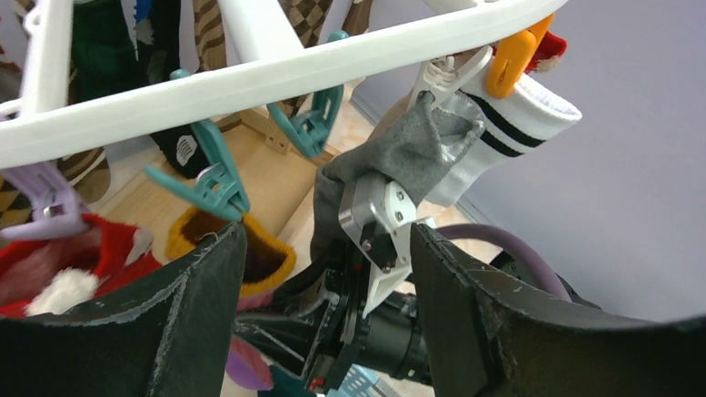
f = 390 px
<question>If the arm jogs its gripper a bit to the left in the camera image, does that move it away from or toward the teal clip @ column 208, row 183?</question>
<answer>Toward.</answer>
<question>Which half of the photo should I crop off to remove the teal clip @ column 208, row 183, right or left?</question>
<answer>Left.</answer>
